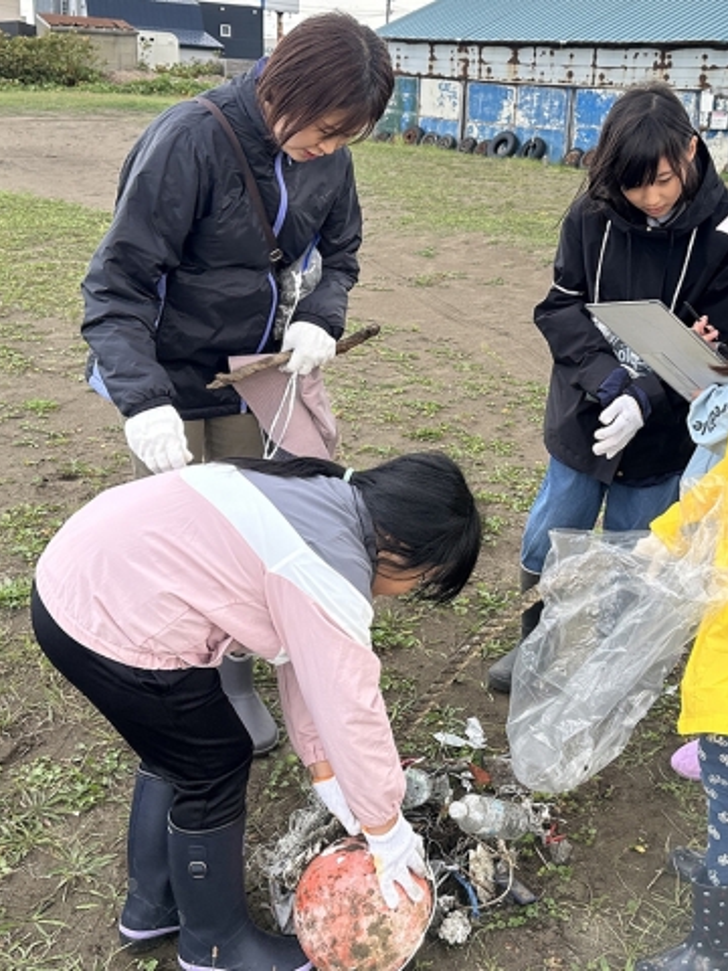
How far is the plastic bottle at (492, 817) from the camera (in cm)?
237.5
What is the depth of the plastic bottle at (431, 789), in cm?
243.3
